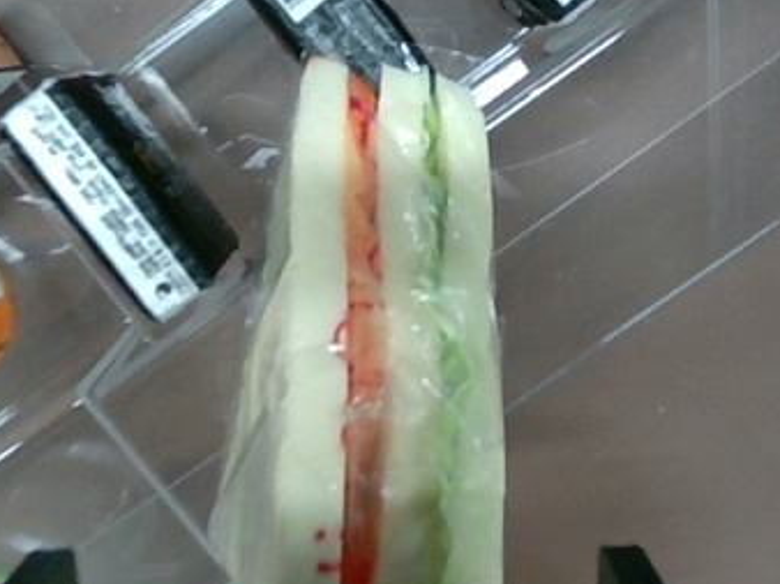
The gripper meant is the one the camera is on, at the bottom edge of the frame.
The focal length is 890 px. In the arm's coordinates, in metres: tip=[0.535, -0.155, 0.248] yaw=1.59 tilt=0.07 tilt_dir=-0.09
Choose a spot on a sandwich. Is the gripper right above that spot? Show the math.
Sandwich: at (358, 515)
Going straight down, the gripper lands at: (352, 513)
Error right in the picture ~ 0.001 m
Error up in the picture ~ -0.001 m
Picture right, in the arm's axes = (cos(yaw), sin(yaw)) = (cos(1.59), sin(1.59)) = (-0.019, 1.000)
Picture up, in the arm's axes = (-sin(yaw), cos(yaw)) = (-1.000, -0.019)
Move = error right * picture right + error up * picture up = 0.001 * (-0.019, 1.000) + (-0.001) * (-1.000, -0.019) = (0.001, 0.001) m
New position = tip + move = (0.535, -0.155) + (0.001, 0.001) = (0.536, -0.154) m
Length of the move = sqrt(0.001**2 + 0.001**2) = 0.001 m
Lined up (within 0.02 m)? 0.001 < 0.02, so yes
